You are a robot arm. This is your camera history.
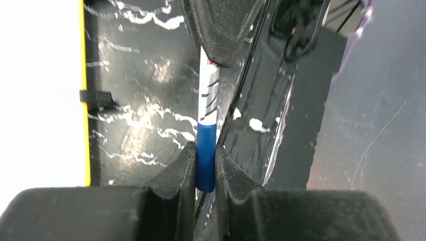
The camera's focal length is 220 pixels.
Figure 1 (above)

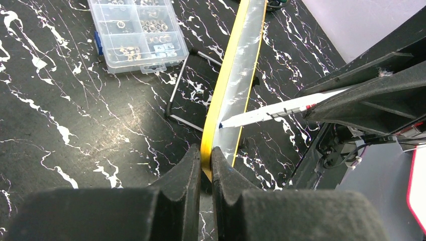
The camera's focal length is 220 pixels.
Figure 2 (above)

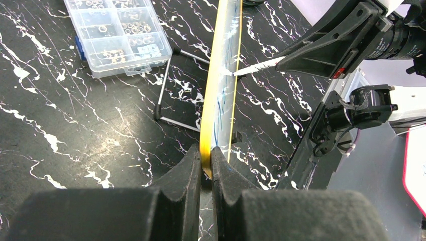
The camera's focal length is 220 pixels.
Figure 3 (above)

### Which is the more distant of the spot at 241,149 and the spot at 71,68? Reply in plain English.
I think the spot at 241,149.

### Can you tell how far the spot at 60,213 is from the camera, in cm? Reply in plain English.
That's 3.9 cm.

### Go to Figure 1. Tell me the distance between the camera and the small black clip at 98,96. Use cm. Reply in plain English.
Estimated at 22.4 cm.

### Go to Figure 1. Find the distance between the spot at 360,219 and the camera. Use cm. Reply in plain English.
Depth: 3.2 cm.

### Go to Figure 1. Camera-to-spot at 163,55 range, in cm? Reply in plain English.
Maybe 27.3 cm.

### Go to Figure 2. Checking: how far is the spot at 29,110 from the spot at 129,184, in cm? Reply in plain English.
It's about 17.0 cm.

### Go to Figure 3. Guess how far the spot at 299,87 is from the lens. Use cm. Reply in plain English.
Roughly 57.1 cm from the viewpoint.

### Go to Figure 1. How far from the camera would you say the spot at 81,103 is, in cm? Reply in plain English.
It's about 23.0 cm away.

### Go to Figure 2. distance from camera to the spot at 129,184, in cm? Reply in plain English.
Roughly 32.6 cm from the viewpoint.

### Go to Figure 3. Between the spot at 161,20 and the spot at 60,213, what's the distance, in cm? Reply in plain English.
approx 46.0 cm

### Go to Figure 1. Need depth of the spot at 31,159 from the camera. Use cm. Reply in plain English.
22.9 cm from the camera.

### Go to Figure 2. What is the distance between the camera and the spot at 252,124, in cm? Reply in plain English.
It's about 45.8 cm away.

